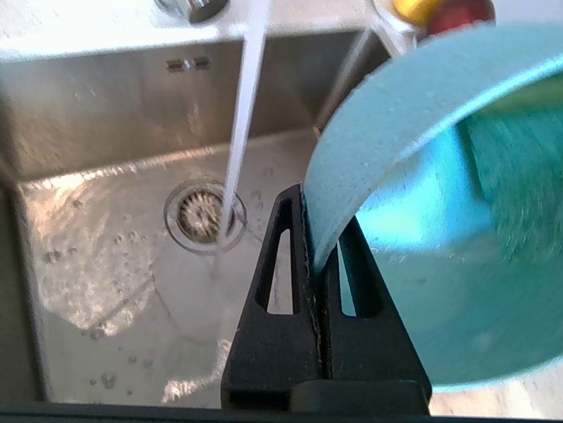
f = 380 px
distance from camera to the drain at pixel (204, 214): 55.6 cm
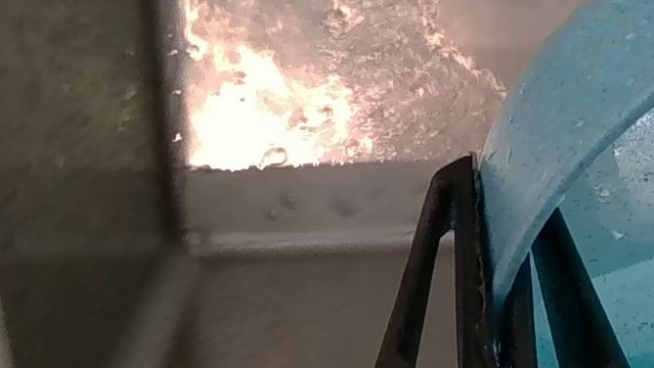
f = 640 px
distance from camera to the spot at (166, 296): 33.9 cm
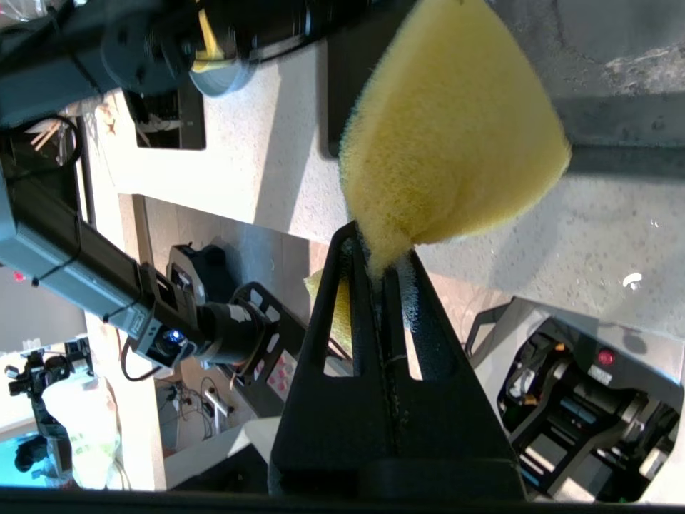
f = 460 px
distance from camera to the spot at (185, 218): 284.9 cm
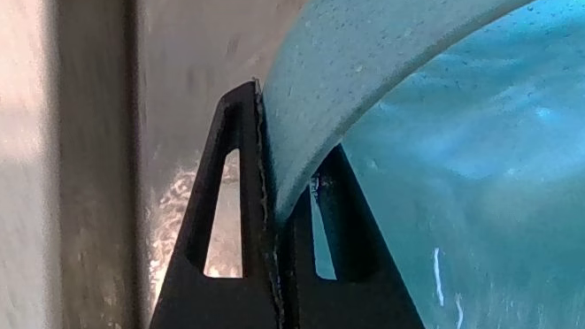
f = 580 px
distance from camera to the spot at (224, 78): 44.5 cm
